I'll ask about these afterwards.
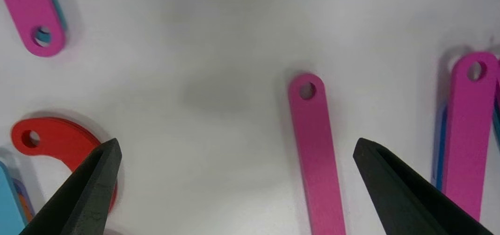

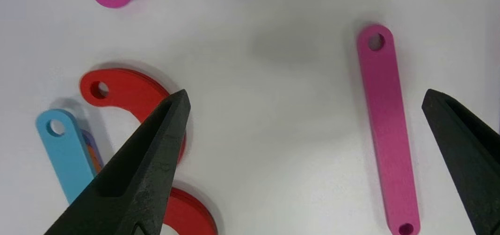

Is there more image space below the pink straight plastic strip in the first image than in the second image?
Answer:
no
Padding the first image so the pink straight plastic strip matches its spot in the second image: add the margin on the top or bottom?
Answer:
bottom
